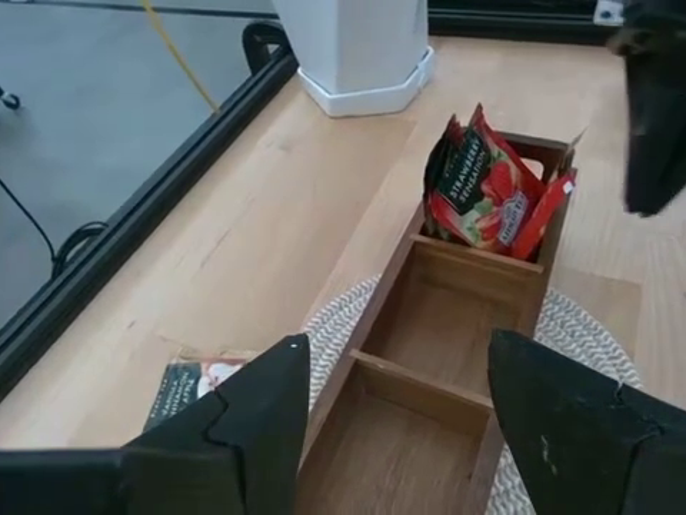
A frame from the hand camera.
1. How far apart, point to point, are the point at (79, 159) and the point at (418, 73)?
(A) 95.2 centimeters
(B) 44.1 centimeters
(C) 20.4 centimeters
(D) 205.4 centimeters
D
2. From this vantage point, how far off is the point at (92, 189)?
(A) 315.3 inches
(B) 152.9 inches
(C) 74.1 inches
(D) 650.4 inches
C
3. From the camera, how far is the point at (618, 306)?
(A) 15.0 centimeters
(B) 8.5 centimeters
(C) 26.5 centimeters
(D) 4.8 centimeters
C
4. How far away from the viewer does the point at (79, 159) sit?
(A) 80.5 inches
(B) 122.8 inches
A
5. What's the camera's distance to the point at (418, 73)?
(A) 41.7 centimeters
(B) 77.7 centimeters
A
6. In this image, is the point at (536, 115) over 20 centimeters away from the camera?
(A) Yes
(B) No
A
